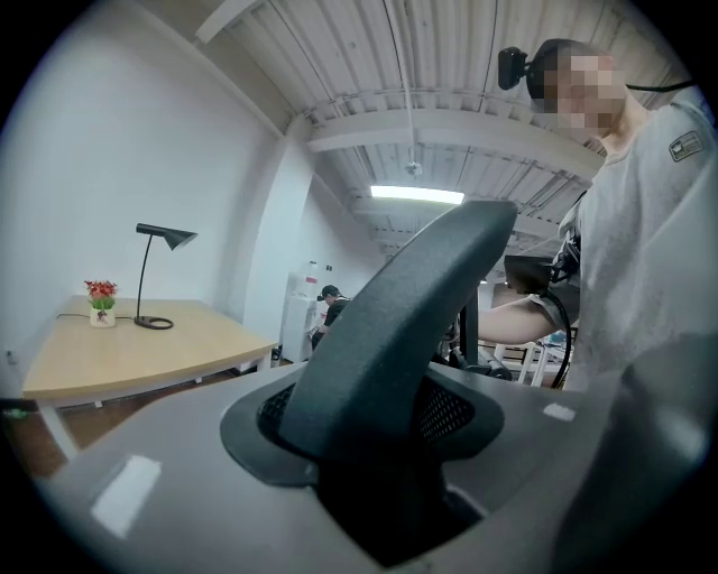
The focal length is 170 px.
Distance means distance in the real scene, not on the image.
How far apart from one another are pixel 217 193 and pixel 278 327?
145.2cm

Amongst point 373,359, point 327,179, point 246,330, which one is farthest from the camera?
point 327,179

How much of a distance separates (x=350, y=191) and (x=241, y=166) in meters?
2.23

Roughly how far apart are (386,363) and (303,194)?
6.876 feet

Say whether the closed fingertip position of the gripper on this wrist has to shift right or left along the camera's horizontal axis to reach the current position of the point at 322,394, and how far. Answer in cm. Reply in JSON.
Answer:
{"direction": "left", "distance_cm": 2.4}

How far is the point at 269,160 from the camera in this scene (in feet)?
4.56

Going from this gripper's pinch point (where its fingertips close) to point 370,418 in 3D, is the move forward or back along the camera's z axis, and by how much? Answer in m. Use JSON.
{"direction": "back", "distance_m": 0.049}

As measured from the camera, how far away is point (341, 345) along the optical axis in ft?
0.21

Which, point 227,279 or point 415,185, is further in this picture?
point 415,185

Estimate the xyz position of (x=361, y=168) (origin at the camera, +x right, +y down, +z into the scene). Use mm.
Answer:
(18, -1804, 2352)

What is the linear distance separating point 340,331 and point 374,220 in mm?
4579

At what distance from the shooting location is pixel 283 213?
1.54 meters

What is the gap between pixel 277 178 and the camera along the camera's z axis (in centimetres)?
136.4

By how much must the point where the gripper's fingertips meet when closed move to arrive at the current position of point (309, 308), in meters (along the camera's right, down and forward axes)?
(-0.623, 0.250, 1.843)

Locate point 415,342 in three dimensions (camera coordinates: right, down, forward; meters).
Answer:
(0.021, 0.023, 0.061)

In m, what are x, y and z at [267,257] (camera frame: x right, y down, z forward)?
(-0.879, -0.248, 1.470)

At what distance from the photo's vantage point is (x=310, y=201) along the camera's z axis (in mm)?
2243

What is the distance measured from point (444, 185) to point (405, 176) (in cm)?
64.9

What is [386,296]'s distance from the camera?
0.06m

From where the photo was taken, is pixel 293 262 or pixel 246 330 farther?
pixel 293 262

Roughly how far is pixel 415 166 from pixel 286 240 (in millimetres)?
1542

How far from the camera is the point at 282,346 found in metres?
1.94

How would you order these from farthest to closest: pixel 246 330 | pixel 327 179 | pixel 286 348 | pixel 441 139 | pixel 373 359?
pixel 327 179 → pixel 286 348 → pixel 441 139 → pixel 246 330 → pixel 373 359

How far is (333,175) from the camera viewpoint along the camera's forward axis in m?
2.48

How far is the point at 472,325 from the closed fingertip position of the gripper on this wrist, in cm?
18.0

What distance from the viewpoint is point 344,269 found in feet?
12.27

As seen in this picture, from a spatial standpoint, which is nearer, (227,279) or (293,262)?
(227,279)
